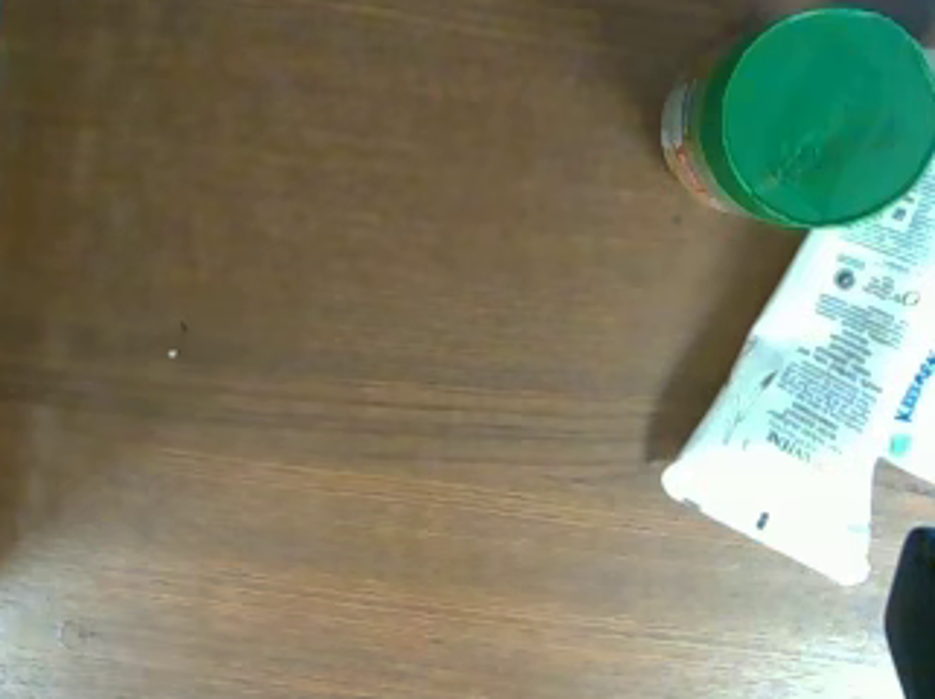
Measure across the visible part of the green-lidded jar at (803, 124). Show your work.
True size ~ 6.1 cm
Opposite edges: (760, 36), (852, 221)
Size in pixels = sqrt((852 - 760)**2 + (221 - 36)**2) = 207 px
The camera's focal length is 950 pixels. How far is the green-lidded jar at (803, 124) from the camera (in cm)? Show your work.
Depth = focal length * true size / size in pixels = 950 * 6.1 / 207 = 28.0 cm
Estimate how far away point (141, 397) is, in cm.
37.6
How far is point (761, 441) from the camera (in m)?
0.334
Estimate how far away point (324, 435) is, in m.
0.376
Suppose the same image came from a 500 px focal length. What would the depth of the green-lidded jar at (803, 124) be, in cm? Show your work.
Depth = focal length * true size / size in pixels = 500 * 6.1 / 207 = 14.7 cm
